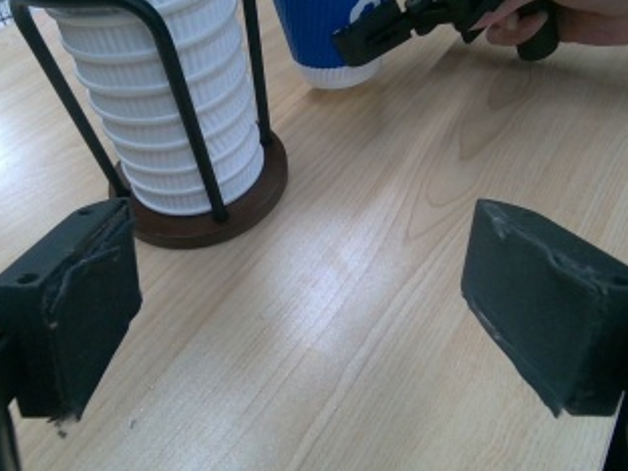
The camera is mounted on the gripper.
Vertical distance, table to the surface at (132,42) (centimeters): 10.7
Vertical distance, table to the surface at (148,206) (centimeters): 1.6
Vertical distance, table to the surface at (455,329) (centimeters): 0.0
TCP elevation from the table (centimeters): 10.0
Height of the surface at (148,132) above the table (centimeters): 6.6
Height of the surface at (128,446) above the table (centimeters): 0.0
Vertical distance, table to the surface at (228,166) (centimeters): 3.5
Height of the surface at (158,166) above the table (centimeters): 4.6
